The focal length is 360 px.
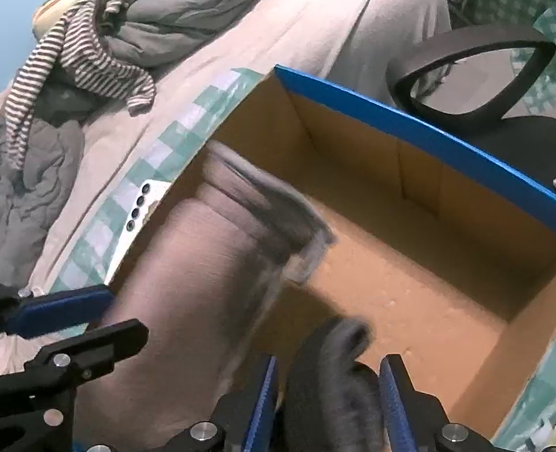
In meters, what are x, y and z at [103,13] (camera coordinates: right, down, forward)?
(-0.495, -0.599, 0.773)

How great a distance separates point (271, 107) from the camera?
0.256 metres

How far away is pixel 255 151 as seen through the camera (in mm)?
269

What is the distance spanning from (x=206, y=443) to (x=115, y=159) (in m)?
0.925

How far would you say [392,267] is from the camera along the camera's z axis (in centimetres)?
26.3

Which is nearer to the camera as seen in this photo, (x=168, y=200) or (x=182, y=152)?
(x=168, y=200)

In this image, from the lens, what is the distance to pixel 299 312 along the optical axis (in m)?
0.278

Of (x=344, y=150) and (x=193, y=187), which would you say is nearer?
(x=193, y=187)

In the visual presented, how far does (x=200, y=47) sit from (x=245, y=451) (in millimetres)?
1027

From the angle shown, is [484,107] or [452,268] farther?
[484,107]

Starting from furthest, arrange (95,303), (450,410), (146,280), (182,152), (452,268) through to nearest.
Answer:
1. (182,152)
2. (452,268)
3. (450,410)
4. (146,280)
5. (95,303)

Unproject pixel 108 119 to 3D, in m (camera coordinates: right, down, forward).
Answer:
(-0.512, -0.330, 0.956)

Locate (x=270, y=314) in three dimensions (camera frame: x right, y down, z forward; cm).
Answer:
(-0.7, 7.2, 28.6)

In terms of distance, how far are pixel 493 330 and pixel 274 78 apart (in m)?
0.241

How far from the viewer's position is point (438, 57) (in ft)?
1.324

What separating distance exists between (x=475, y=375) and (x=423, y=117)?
409 millimetres

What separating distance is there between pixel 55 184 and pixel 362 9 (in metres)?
0.938

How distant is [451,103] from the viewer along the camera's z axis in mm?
1079

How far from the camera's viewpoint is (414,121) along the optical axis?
0.585ft

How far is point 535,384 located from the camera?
0.625 ft

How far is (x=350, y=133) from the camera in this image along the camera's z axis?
0.244 meters

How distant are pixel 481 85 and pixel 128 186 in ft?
3.937

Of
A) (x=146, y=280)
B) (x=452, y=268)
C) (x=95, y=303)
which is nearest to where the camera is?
(x=95, y=303)
